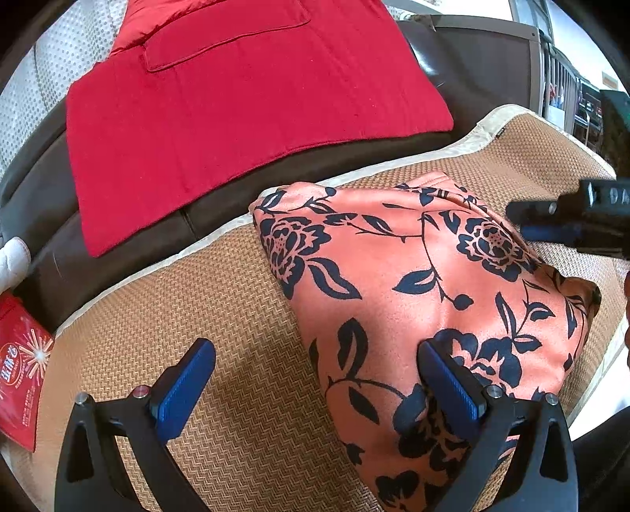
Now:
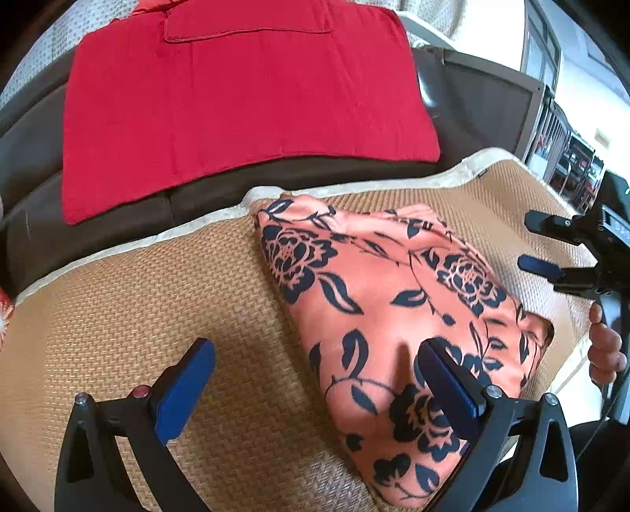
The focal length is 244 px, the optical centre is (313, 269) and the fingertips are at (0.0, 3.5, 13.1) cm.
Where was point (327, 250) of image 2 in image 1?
[319, 236]
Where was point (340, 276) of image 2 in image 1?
[332, 260]
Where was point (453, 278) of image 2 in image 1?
[478, 242]
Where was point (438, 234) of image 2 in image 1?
[455, 201]
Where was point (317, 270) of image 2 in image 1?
[307, 258]
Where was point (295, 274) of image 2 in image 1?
[287, 266]
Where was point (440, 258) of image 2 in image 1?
[461, 221]
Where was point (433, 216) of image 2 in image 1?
[450, 182]
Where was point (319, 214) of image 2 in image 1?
[315, 199]
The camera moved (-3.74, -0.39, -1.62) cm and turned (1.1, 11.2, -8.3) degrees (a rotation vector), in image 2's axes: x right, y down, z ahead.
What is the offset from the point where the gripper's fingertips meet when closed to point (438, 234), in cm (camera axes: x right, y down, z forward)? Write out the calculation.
Match in image 1: (455, 201)
Lens distortion: too large to triangulate
Depth ≈ 24.5 cm
Right of the camera ≈ 13.8 cm
Down from the camera ≈ -3.9 cm
Offset = (right, down, depth) − fingertips = (13.8, -3.9, 24.5) − (0.0, 3.5, 13.1) = (13.8, -7.4, 11.4) cm
Between the fingers? no
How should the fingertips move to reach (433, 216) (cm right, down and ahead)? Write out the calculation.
Match in image 1: (450, 182)
Lens distortion: too large to triangulate
Depth ≈ 29.8 cm
Right of the camera ≈ 16.3 cm
Down from the camera ≈ -7.3 cm
Offset = (right, down, depth) − fingertips = (16.3, -7.3, 29.8) − (0.0, 3.5, 13.1) = (16.3, -10.8, 16.7) cm
Between the fingers? no
